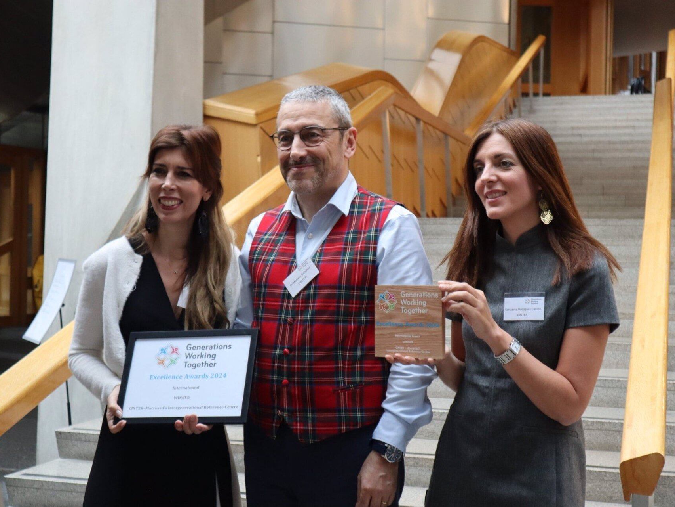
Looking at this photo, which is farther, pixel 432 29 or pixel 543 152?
pixel 432 29

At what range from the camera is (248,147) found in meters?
6.08

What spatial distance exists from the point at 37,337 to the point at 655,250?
3067 mm

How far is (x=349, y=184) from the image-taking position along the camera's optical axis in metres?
2.11

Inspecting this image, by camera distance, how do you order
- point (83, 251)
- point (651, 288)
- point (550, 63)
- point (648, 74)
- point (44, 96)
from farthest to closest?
point (648, 74) → point (550, 63) → point (44, 96) → point (83, 251) → point (651, 288)

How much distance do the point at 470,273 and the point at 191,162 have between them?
2.59ft

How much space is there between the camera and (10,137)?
14.3 meters

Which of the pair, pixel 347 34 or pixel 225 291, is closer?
pixel 225 291

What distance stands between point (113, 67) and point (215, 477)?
13.0 feet

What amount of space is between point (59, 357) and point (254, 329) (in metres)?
1.40

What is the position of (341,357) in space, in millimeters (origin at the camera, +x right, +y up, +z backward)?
(10, -260, -1960)

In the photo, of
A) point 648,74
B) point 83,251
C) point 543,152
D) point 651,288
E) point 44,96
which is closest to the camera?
point 543,152

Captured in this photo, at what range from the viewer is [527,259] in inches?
75.3

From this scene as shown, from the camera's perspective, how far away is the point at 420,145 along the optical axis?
7.83 meters

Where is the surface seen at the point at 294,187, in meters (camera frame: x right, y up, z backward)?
(-0.11, 0.17, -2.04)

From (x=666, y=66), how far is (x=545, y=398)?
18.2 feet

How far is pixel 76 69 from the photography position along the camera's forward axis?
5.47m

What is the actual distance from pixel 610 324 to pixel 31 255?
13.9 metres

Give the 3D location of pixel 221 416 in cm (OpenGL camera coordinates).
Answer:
(-27, -38, -181)

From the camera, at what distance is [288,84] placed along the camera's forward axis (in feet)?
24.2

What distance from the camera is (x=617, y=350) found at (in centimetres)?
430

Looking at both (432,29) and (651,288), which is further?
(432,29)

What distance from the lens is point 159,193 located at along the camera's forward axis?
208 cm
